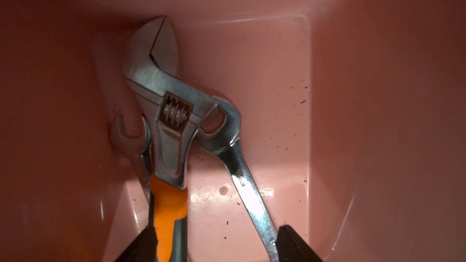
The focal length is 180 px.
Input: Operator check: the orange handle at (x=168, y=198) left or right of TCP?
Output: Confirmed: left.
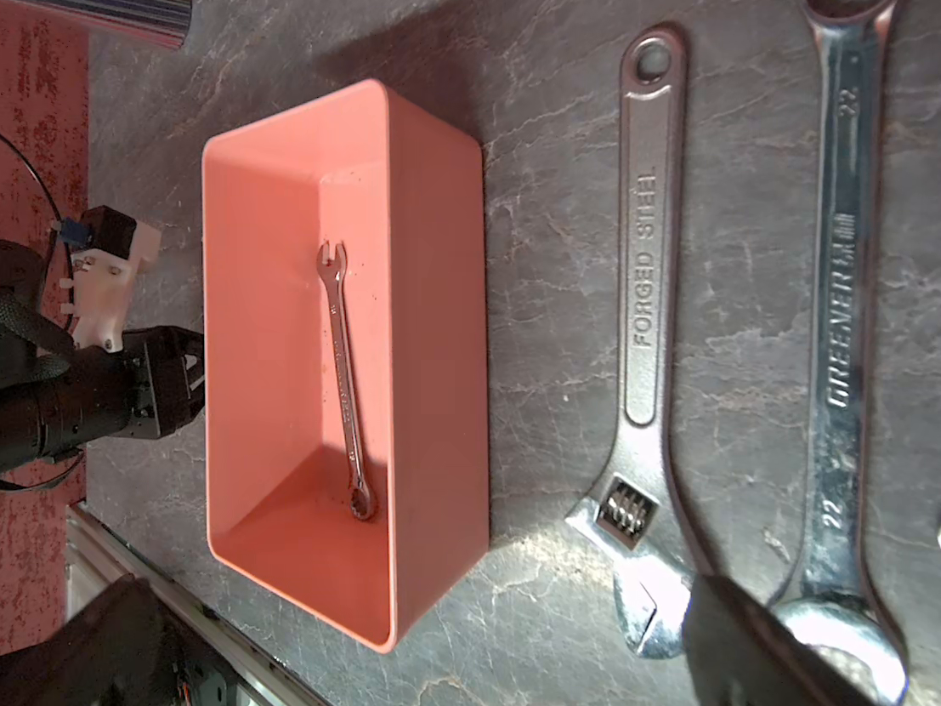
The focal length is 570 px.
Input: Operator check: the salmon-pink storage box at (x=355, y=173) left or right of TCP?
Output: Confirmed: left.
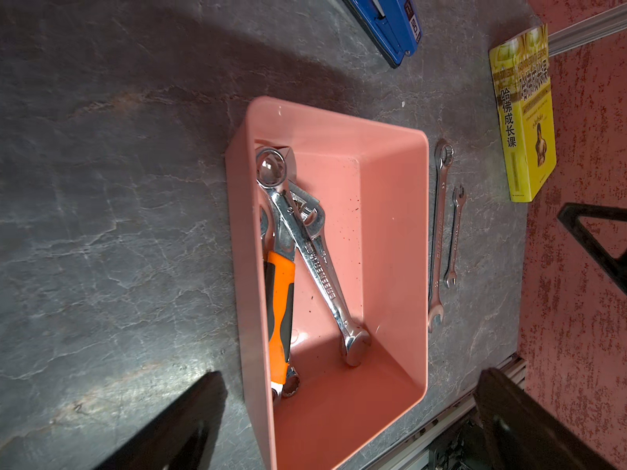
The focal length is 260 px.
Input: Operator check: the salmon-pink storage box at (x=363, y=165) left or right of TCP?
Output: Confirmed: right.
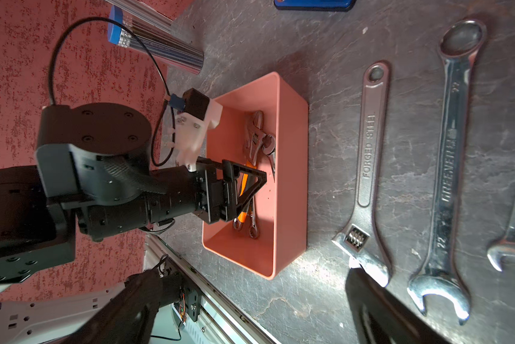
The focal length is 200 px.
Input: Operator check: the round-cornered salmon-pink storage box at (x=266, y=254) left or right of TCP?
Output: Confirmed: right.
